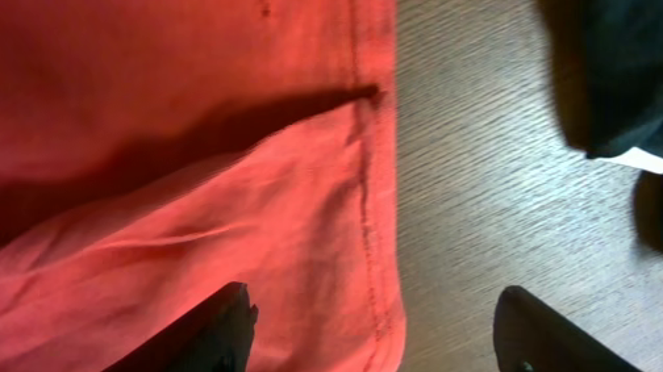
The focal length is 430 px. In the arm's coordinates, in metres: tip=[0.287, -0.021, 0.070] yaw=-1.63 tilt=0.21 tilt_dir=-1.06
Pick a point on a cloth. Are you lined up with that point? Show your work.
Cloth: pixel (175, 105)
Going straight down, the gripper lands at: (338, 182)
Offset right in the picture: about -0.056 m
Offset up in the picture: about 0.032 m
Picture right, in the arm's axes = (cos(yaw), sin(yaw)) = (cos(-1.63), sin(-1.63)) = (-0.059, -0.998)
Picture up, in the arm's axes = (-sin(yaw), cos(yaw)) = (0.998, -0.059)
Move = offset right * picture right + offset up * picture up = -0.056 * (-0.059, -0.998) + 0.032 * (0.998, -0.059) = (0.035, 0.054) m
Target = tip + move = (0.287, -0.021) + (0.035, 0.054) = (0.322, 0.033) m
Length of the move = sqrt(0.035^2 + 0.054^2) = 0.064 m
Lined up (within 0.02 m)? 0.064 >= 0.02, so no
